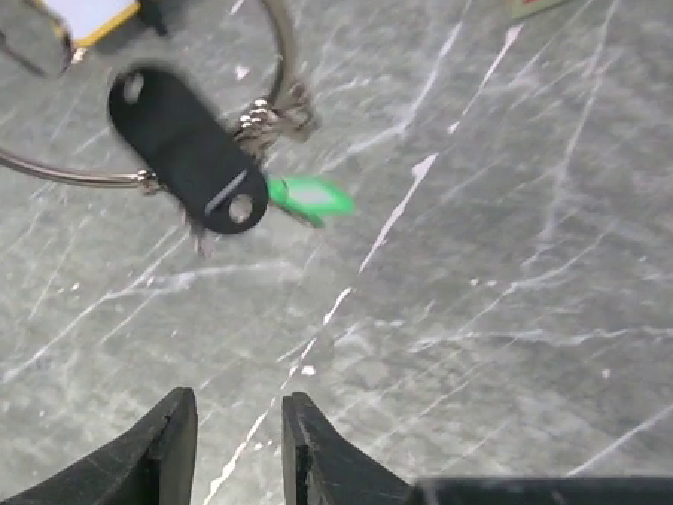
- Does the extended centerline of the gripper come within 0.027 m of the black-headed key located at (183, 151)?
- No
- From the camera, how far is the black-headed key located at (183, 151)?
- About 0.143 m.
